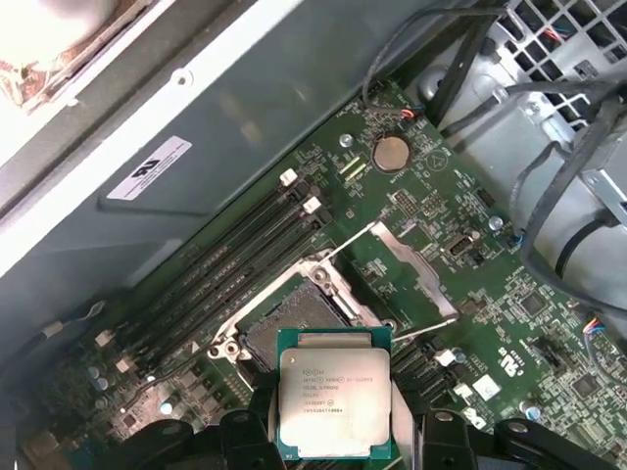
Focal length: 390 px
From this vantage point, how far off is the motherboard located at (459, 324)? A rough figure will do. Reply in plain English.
About 0.23 m.
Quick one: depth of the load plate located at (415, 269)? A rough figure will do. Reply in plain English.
0.23 m.
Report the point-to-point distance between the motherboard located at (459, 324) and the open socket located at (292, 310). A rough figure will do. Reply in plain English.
~0.10 m
